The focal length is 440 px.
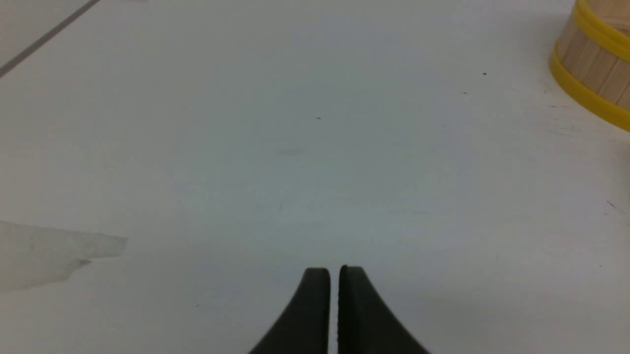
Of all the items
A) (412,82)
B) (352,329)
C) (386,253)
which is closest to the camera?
(352,329)

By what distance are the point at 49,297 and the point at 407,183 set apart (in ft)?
0.727

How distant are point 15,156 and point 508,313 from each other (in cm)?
31.8

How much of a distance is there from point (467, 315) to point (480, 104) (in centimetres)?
21.9

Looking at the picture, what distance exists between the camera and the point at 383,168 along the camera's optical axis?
0.319 m

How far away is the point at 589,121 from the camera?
0.388 meters

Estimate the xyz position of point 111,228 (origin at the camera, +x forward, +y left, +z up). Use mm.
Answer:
(258, 119, -27)

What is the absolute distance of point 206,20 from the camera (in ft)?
1.522

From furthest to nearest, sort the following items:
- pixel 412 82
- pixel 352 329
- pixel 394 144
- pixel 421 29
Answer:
pixel 421 29 → pixel 412 82 → pixel 394 144 → pixel 352 329

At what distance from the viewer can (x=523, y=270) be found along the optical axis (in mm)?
264

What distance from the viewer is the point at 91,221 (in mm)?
260

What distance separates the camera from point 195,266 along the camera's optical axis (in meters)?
0.244

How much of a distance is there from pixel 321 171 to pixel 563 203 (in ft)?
0.554

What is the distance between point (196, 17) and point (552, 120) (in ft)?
1.178

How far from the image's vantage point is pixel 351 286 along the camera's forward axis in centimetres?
10.2

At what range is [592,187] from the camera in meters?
0.324

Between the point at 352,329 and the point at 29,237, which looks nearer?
the point at 352,329

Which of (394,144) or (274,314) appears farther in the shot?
(394,144)

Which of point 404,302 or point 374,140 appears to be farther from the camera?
point 374,140

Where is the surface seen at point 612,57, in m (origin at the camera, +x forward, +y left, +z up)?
(0.367, -0.243, 0.104)

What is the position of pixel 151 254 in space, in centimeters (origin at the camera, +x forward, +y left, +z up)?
(24.7, 9.2, -4.0)

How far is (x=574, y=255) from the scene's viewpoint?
27.5 cm

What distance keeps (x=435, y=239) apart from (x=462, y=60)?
0.249 m
